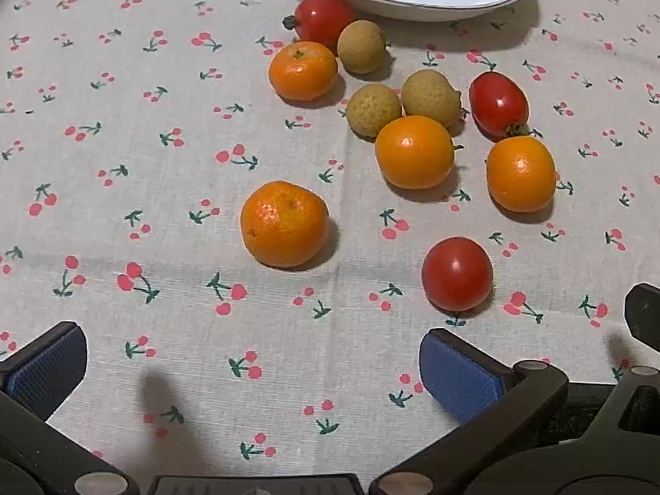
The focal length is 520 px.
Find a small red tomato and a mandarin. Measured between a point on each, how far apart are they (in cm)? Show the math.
Small red tomato: pixel (456, 266), depth ≈ 18.2 cm
Mandarin: pixel (283, 219), depth ≈ 19.4 cm
Gap across the image ≈ 6.7 cm
Depth gap = 19.4 - 18.2 = 1.2 cm
Straight-line distance = √(gap across the image² + depth gap²) = √(6.7² + 1.2²) = 6.8 cm
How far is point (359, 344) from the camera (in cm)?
19.1
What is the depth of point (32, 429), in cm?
7.5
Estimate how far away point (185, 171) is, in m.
0.239
